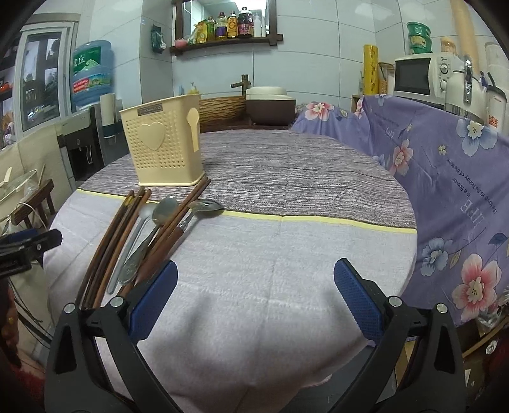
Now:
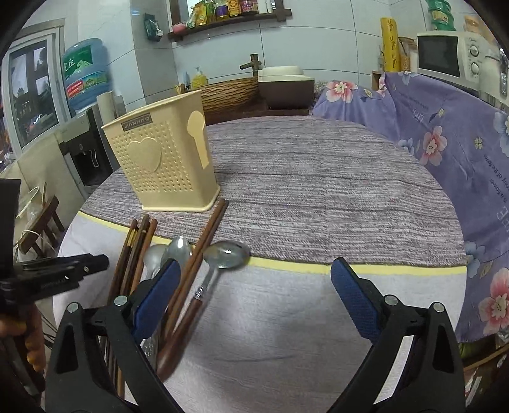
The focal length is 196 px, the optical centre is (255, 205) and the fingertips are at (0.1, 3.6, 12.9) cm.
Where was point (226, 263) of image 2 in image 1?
[205, 209]
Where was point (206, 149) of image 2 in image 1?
[198, 139]
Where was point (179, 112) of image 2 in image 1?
[183, 105]
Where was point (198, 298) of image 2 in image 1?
[180, 227]
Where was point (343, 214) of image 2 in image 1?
[300, 189]
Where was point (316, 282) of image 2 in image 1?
[273, 225]
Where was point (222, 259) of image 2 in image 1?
[202, 207]
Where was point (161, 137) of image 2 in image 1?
[167, 122]
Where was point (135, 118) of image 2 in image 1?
[149, 106]
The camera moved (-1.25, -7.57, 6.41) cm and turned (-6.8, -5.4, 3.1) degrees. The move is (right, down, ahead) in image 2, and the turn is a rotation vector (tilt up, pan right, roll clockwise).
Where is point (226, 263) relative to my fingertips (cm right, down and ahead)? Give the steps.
Same point in image 1: (205, 209)
Lens distortion: small
Without the rotation = (205, 209) rotated by (6.8, 5.4, -3.1) degrees = (224, 188)
Disparity in y = 188 - 263 = -75 px
Pixels from centre = 188 - 205 = -17 px
Depth = (focal length * move down - pixels from centre * move ahead) / disparity = (196 * (-7.57) - (-17) * 6.41) / (-75) = (-1483.72 - (-108.97)) / (-75) = -1374.75 / (-75) = 18.3 cm
Right of the camera ≈ -2.8 cm
Down from the camera ≈ 5.7 cm
Offset = (right, down, depth) - fingertips = (-2.8, 5.7, 18.3) - (0.1, 3.6, 12.9) = (-2.9, 2.1, 5.4) cm
Between the fingers? no
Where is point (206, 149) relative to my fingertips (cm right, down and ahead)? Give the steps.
Same point in image 1: (198, 139)
Lens distortion: too large to triangulate
Depth by eye ≈ 25.2 cm
Right of the camera ≈ -6.6 cm
Down from the camera ≈ -7.5 cm
Offset = (right, down, depth) - fingertips = (-6.6, -7.5, 25.2) - (0.1, 3.6, 12.9) = (-6.7, -11.1, 12.3) cm
Between the fingers? no
